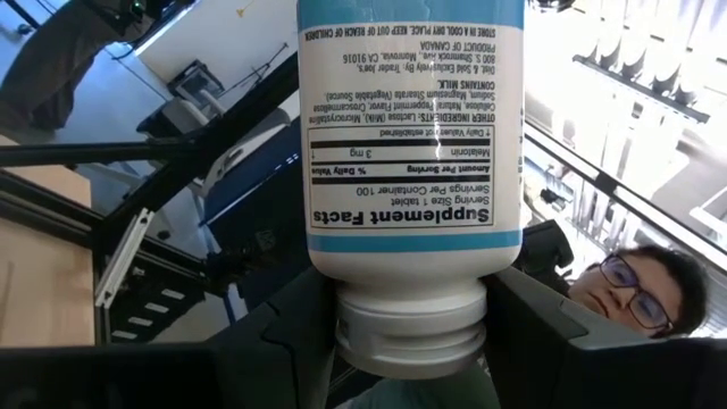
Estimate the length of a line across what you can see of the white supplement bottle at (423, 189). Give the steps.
Physical size ~ 4.8 cm
Edges: (303, 189), (521, 189)
Apparent size = 521 - 303 = 218 px
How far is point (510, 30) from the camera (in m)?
0.07
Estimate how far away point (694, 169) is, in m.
2.45
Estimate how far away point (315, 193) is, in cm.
7.9
